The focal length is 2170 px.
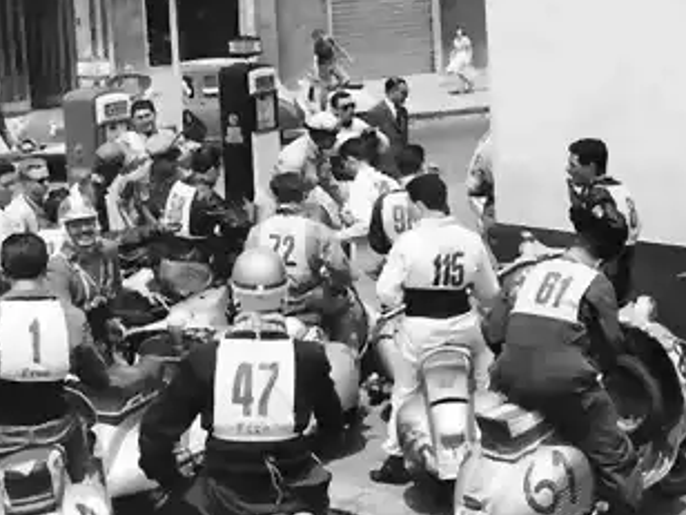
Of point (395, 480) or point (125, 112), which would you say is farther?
point (125, 112)

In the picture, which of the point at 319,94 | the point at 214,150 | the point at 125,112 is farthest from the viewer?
the point at 319,94

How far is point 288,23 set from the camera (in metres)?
37.4

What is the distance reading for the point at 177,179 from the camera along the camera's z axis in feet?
50.9

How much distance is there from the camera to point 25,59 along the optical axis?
35.4 metres

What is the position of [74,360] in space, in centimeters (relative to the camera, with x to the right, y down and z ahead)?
(-121, 46, 978)

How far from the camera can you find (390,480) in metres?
11.9

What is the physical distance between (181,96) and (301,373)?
22.9 meters

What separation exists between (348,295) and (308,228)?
1.99ft

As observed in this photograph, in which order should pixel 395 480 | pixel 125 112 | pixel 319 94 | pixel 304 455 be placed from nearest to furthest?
1. pixel 304 455
2. pixel 395 480
3. pixel 125 112
4. pixel 319 94

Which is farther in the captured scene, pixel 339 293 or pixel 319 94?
pixel 319 94

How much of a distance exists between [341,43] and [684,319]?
1002 inches

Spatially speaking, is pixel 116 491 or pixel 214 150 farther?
pixel 214 150

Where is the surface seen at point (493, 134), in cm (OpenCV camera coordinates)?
(103, -84, 1494)

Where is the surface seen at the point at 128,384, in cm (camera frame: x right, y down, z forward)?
(-108, 64, 1094)

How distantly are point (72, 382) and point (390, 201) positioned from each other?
12.2 ft

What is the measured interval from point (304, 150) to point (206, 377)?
8213 millimetres

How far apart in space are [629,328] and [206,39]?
27.0 m

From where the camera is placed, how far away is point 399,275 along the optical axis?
37.7 ft

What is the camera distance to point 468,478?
9.96m

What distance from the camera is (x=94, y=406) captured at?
11.1 metres

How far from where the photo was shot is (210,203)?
1399cm

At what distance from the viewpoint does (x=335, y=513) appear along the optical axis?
1150 cm
